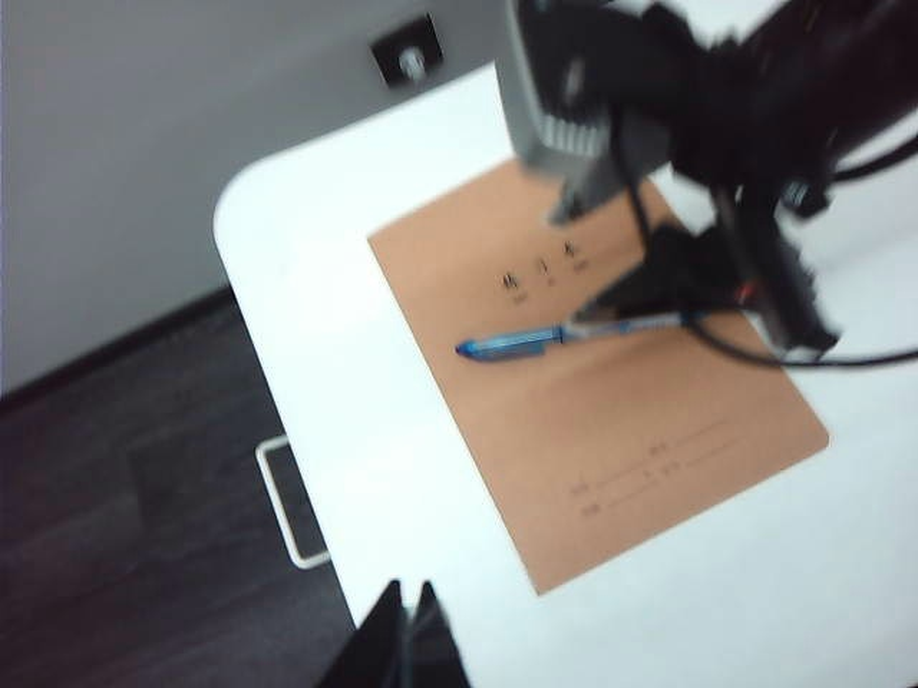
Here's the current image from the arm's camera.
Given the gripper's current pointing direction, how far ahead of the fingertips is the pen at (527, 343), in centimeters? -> 28.0
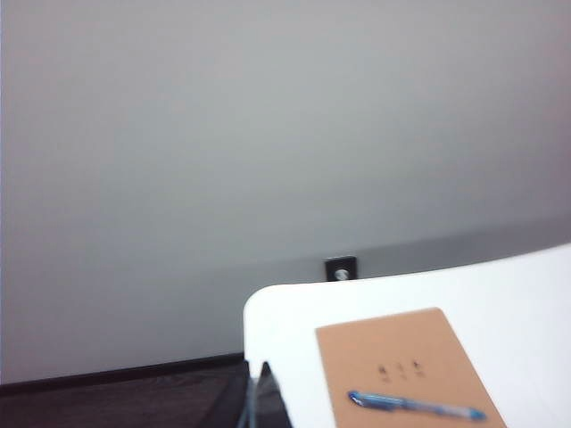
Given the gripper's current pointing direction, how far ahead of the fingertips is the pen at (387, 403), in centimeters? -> 24.0
